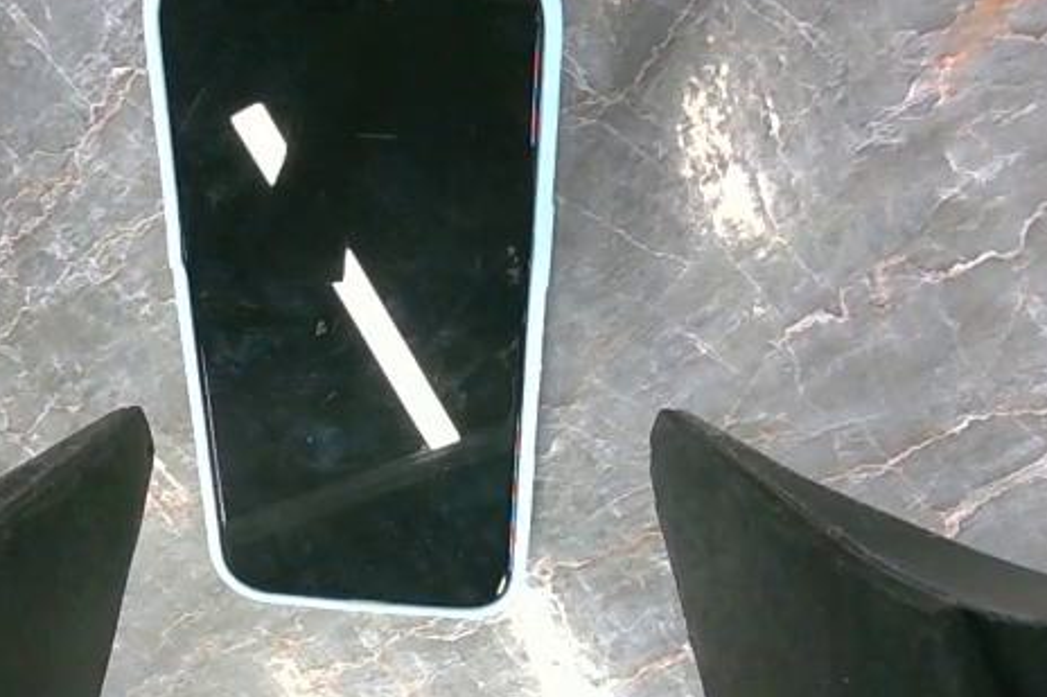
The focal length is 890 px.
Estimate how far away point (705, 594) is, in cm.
12.3
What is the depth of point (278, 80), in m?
0.16
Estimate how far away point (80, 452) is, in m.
0.12
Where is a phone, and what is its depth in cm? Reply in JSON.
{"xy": [357, 84], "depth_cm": 16.0}
